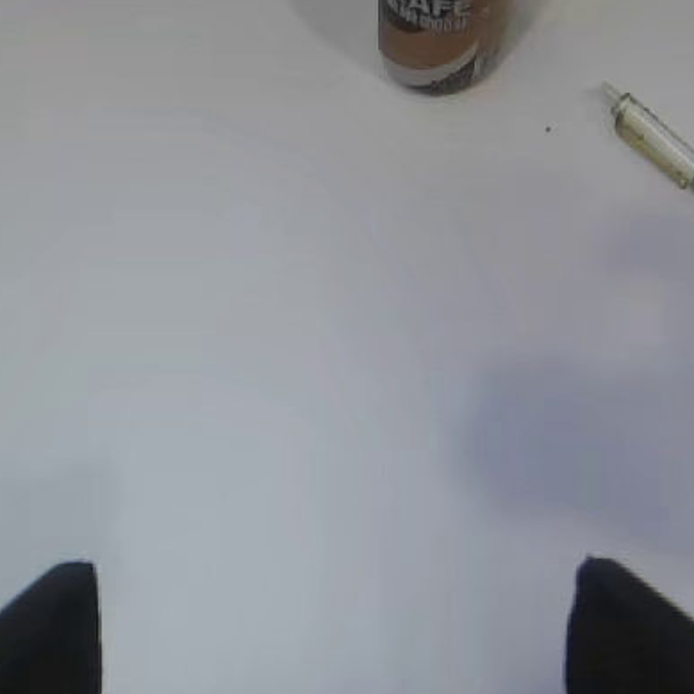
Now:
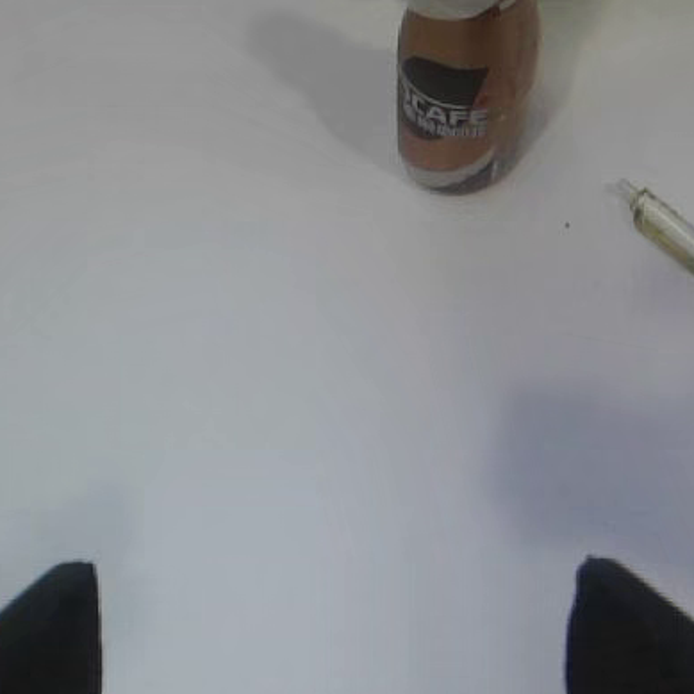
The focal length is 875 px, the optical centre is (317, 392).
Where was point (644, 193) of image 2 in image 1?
[627, 97]
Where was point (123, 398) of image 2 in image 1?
[92, 295]
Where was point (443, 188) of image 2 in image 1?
[423, 87]
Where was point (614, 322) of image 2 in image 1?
[591, 228]
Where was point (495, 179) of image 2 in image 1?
[477, 77]
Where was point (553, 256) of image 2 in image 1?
[533, 160]
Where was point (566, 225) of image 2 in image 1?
[547, 129]
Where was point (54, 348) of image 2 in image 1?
[20, 243]
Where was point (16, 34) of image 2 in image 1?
out of view
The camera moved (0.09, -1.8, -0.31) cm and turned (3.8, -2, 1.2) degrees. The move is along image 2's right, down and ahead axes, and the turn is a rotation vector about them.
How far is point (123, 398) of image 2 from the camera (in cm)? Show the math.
In image 1: (92, 295)
Lens distortion: small
Corrected for the turn = (92, 295) rotated by (-3.8, 2, -1.2) degrees = (124, 358)
Disparity in y = 358 - 398 = -40 px
Pixels from centre = 358 - 392 = -34 px
Depth = (focal length × move down - pixels from centre × move ahead) / disparity = (875 × (-1.8) - (-34) × (-0.31)) / (-40) = (-1575 - 10.54) / (-40) = -1585.54 / (-40) = 39.6 cm
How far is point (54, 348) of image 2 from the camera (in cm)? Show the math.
In image 1: (20, 243)
Lens distortion: small
Corrected for the turn = (20, 243) rotated by (-3.8, 2, -1.2) degrees = (54, 309)
Disparity in y = 309 - 348 = -39 px
Pixels from centre = 309 - 392 = -83 px
Depth = (focal length × move down - pixels from centre × move ahead) / disparity = (875 × (-1.8) - (-83) × (-0.31)) / (-39) = (-1575 - 25.73) / (-39) = -1600.73 / (-39) = 41.0 cm
